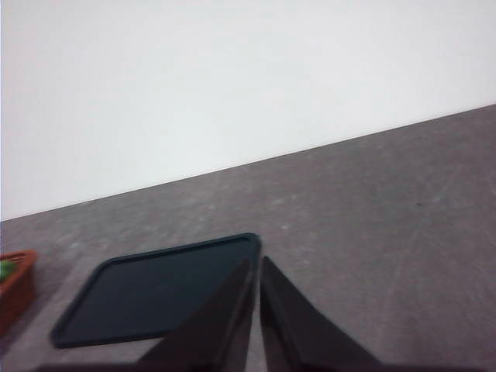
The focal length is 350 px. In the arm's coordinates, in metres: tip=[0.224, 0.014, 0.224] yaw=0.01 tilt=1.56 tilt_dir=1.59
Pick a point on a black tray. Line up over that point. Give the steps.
Black tray: pixel (156, 291)
Spot straight below the gripper: below the image
Gap right in the image ≈ -0.195 m
Gap up in the image ≈ 0.272 m
Image right, in the arm's axes = (cos(yaw), sin(yaw)) = (cos(0.01), sin(0.01)) = (1.000, 0.010)
Image up, in the arm's axes = (-sin(yaw), cos(yaw)) = (-0.010, 1.000)
Move = gap right × image right + gap up × image up = -0.195 × (1.000, 0.010) + 0.272 × (-0.010, 1.000) = (-0.198, 0.270) m
Target = tip + move = (0.224, 0.014) + (-0.198, 0.270) = (0.026, 0.284) m
Distance to move = √((-0.198)² + 0.270²) = 0.335 m
Lined up already (within 0.02 m)? 0.335 ≥ 0.02, so no
